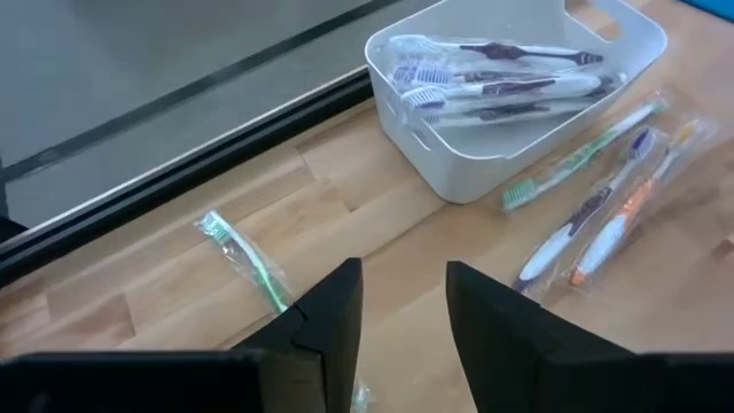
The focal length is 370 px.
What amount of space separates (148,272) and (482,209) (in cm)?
27.4

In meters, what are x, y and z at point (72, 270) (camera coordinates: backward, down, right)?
(-0.300, 0.049, -0.243)

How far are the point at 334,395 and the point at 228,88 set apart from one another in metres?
1.708

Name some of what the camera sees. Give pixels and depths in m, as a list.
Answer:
- green brush [248, 258]: 0.292 m

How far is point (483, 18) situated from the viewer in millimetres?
329

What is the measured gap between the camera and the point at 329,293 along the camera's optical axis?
3.22 inches

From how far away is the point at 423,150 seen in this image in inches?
10.88

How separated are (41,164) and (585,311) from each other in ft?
6.196

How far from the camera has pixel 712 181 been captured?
0.996 ft

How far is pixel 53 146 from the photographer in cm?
148.6

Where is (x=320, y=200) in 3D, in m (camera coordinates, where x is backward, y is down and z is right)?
(-0.316, -0.008, -0.042)

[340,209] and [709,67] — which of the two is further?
[709,67]

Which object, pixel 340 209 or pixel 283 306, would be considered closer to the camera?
pixel 283 306

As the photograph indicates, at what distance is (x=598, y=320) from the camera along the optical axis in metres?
0.262

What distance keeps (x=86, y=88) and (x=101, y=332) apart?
5.930 ft

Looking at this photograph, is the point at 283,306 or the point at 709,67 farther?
the point at 709,67

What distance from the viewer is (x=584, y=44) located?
0.319 metres

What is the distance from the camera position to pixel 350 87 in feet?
1.146
